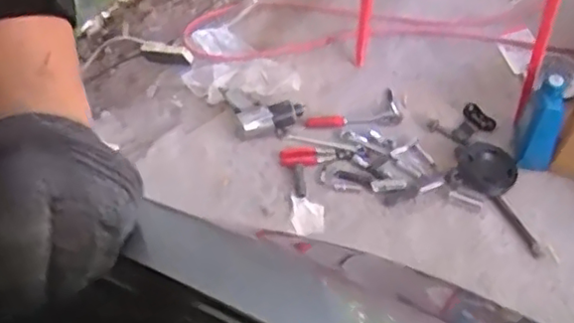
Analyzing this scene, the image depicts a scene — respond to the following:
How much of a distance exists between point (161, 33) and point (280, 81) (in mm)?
517

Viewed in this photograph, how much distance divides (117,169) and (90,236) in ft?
0.143

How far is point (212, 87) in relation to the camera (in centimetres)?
158.7

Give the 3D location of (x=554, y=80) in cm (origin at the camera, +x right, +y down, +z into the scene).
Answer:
(54.8, -16.5, 127.1)

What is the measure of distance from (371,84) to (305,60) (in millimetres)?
175

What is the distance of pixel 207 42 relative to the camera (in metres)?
1.732

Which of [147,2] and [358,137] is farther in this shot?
[147,2]

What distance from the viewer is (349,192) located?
1.381m

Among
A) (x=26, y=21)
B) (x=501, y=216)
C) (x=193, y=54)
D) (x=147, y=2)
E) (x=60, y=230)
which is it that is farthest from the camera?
(x=147, y=2)

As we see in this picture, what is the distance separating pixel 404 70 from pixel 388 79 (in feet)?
0.172

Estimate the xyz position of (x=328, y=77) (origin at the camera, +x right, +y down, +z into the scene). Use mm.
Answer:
(101, -205, 1533)

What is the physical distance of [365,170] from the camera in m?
1.404

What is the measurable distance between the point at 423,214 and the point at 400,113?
0.243 metres

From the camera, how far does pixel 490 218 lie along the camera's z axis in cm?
132.6

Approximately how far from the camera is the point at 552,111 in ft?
4.016

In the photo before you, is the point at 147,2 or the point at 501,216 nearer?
the point at 501,216

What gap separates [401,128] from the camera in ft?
4.713

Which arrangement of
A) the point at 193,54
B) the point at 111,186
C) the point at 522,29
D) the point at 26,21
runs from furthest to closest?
1. the point at 193,54
2. the point at 522,29
3. the point at 26,21
4. the point at 111,186

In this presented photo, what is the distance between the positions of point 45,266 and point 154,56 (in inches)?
59.39

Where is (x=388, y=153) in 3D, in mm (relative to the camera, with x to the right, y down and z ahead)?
(231, -18, 1419)

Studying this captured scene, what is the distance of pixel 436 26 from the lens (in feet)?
5.021

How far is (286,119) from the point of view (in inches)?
57.51

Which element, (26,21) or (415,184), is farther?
(415,184)
